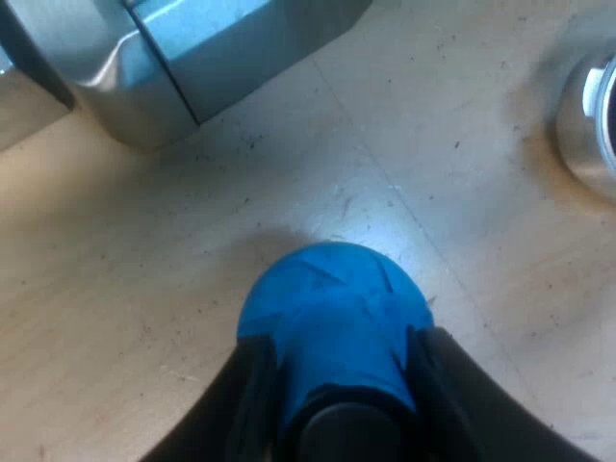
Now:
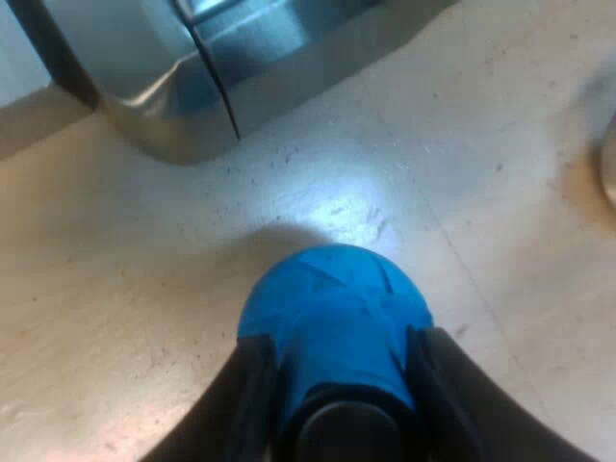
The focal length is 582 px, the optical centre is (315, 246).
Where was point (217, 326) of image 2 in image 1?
[193, 305]
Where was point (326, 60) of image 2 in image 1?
[266, 39]
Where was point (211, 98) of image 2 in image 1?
[155, 72]
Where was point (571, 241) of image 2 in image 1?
[535, 212]
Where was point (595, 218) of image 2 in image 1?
[558, 189]
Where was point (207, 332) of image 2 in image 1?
[184, 310]
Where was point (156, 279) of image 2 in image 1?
[134, 261]
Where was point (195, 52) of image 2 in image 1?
[136, 30]
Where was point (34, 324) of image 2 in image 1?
[23, 307]
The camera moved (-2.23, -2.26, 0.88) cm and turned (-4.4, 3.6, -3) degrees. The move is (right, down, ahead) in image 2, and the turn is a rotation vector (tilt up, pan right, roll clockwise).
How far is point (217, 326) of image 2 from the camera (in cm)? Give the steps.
In image 1: (193, 305)
Lens distortion: small
Corrected for the turn = (193, 305) rotated by (4.4, -3.6, 3) degrees = (153, 253)
Parallax in y = 253 - 326 = -73 px
Pixels from centre = 253 - 246 = 7 px
Depth = (focal length · move down - pixels from centre · move ahead) / parallax = (582 · (-2.26) - 7 · 0.88) / (-73) = (-1315.32 - 6.16) / (-73) = -1321.48 / (-73) = 18.1 cm
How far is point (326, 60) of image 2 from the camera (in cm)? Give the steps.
In image 1: (266, 39)
Lens distortion: small
Corrected for the turn = (266, 39) rotated by (4.4, -3.6, 3) degrees = (239, -18)
Parallax in x = 239 - 326 = -87 px
Pixels from centre = 239 - 315 = -76 px
Depth = (focal length · move right - pixels from centre · move ahead) / parallax = (582 · (-2.23) - (-76) · 0.88) / (-87) = (-1297.86 - (-66.88)) / (-87) = -1230.98 / (-87) = 14.1 cm
